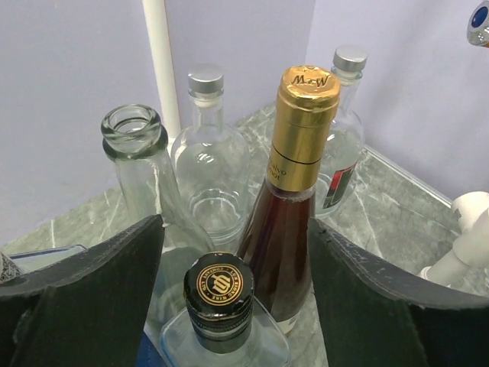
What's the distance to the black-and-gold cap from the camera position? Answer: Roughly 13.1 centimetres.
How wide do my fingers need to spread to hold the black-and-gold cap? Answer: Roughly 2.7 centimetres.
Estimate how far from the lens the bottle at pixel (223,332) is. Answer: Roughly 13.7 centimetres.
